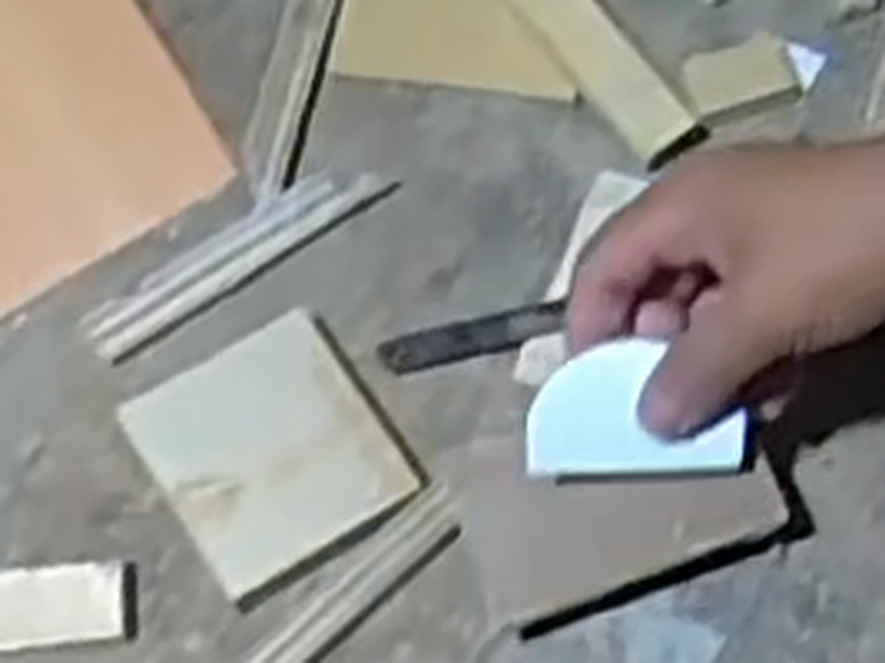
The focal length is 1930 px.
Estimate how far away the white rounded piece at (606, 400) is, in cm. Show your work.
Edge pixels: (525, 422), (749, 416)
Physical span ≈ 6.5 cm
Span in the image = sqrt((749 - 525)^2 + (422 - 416)^2) = 224 px
Distance = focal length * physical span / span in the image = 1930 * 6.5 / 224 = 56.0 cm
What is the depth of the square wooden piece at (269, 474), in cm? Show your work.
Edge pixels: (206, 359), (329, 553)
Physical span ≈ 7.3 cm
Span in the image = sqrt((329 - 206)^2 + (553 - 359)^2) = 230 px
Distance = focal length * physical span / span in the image = 1930 * 7.3 / 230 = 61.3 cm
